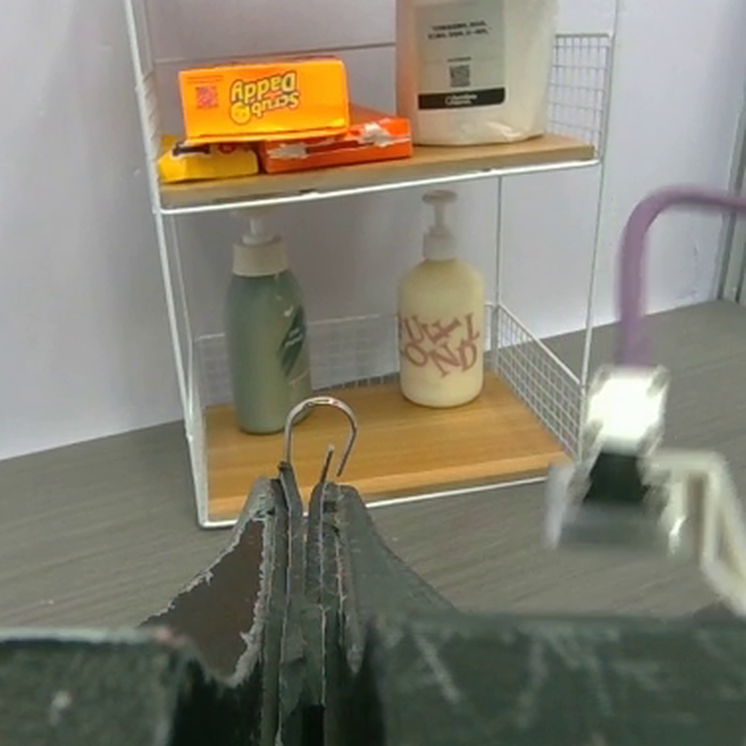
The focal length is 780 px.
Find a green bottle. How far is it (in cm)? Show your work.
Pixel: (268, 339)
Edges: (227, 324), (304, 317)
Span in the image = √((304 − 227)² + (324 − 317)²) = 77 px
Actual span ≈ 6.5 cm
Depth = focal length × actual span ÷ span in the image = 780 × 6.5 ÷ 77 = 65.8 cm
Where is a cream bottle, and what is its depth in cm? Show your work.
Pixel: (442, 289)
Edges: (398, 298), (481, 298)
Span in the image = 481 − 398 = 83 px
Actual span ≈ 7.2 cm
Depth = focal length × actual span ÷ span in the image = 780 × 7.2 ÷ 83 = 67.7 cm
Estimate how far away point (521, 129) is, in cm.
54.4
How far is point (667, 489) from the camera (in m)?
0.196
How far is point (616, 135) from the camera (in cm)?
83.2
